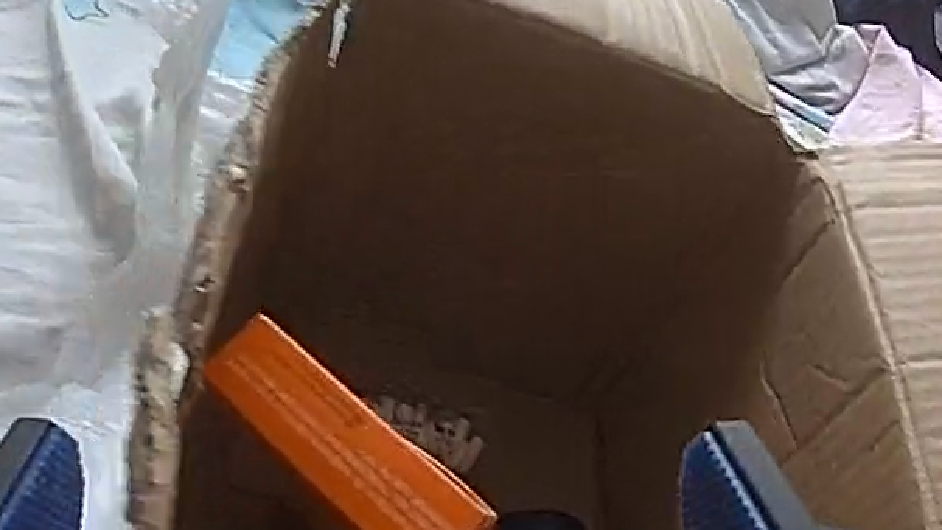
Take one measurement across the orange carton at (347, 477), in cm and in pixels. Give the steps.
Physical span: about 2.5 cm
Edge pixels: (318, 508), (394, 428)
Span in the image = sqrt((394 - 318)^2 + (508 - 428)^2) = 110 px
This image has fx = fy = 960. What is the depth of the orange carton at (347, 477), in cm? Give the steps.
Depth = focal length * physical span / span in the image = 960 * 2.5 / 110 = 21.8 cm
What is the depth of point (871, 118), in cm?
62.0
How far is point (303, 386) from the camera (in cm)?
22.4
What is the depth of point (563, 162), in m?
0.31
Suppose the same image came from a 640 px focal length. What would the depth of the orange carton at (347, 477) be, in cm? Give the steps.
Depth = focal length * physical span / span in the image = 640 * 2.5 / 110 = 14.5 cm
